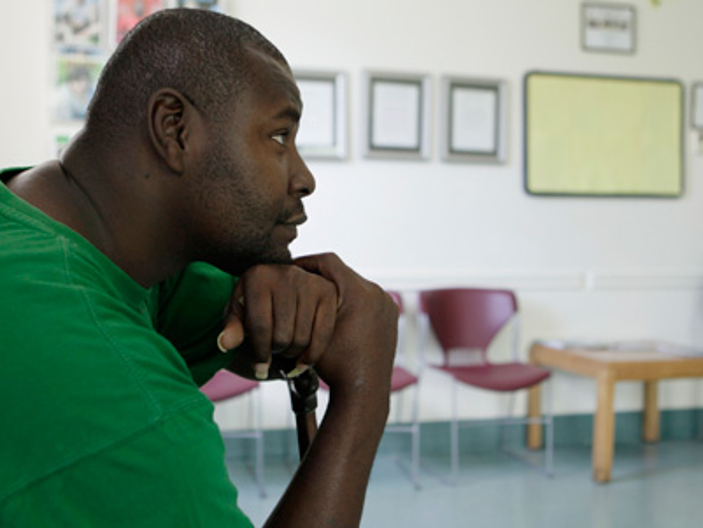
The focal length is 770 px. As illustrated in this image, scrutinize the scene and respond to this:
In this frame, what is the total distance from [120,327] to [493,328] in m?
3.65

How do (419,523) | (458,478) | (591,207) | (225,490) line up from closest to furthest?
(225,490) < (419,523) < (458,478) < (591,207)

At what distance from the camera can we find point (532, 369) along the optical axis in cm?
386

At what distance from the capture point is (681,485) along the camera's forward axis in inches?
145

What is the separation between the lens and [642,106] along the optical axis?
4510 mm

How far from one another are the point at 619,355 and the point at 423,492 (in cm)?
127

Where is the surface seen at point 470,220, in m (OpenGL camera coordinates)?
(0.66, 0.24, -4.28)

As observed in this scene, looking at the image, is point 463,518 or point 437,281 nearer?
point 463,518

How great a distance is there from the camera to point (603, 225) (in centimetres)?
447

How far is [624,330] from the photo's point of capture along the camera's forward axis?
4.52m

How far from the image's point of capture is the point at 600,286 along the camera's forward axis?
448 cm

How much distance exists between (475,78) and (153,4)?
1745 millimetres

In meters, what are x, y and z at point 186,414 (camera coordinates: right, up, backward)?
(-0.12, -0.11, -0.58)

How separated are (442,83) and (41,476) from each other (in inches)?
154

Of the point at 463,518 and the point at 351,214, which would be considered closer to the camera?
the point at 463,518

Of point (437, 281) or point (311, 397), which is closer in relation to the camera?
point (311, 397)

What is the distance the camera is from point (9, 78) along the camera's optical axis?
376 centimetres

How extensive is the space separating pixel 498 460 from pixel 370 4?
2516 millimetres

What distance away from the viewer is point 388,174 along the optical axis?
415 centimetres

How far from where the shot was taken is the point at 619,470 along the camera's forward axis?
3.90m

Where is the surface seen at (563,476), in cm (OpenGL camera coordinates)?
(105, -105, -380)

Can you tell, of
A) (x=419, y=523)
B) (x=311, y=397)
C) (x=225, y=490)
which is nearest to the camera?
(x=225, y=490)

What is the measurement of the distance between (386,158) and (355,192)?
250mm
